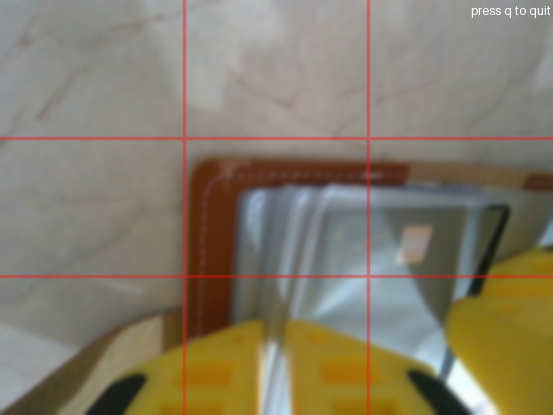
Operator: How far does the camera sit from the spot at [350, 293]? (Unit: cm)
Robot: 9.1cm.
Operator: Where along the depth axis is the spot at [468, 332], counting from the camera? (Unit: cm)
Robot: The camera is 9.3cm from the spot at [468, 332].
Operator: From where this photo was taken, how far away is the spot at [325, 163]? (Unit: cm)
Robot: About 8.2cm from the camera.
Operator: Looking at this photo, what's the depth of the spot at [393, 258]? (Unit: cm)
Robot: Close to 8.9cm.
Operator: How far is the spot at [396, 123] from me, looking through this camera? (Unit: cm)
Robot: The spot at [396, 123] sits about 8.8cm away.
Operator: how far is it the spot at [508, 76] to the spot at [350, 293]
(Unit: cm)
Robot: Roughly 7.4cm in a straight line.
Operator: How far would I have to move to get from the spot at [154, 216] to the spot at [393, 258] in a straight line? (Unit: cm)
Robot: About 6.1cm apart.
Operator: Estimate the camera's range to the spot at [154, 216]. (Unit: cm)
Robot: The camera is 7.7cm from the spot at [154, 216].
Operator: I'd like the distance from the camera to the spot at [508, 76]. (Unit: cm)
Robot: Roughly 9.3cm.
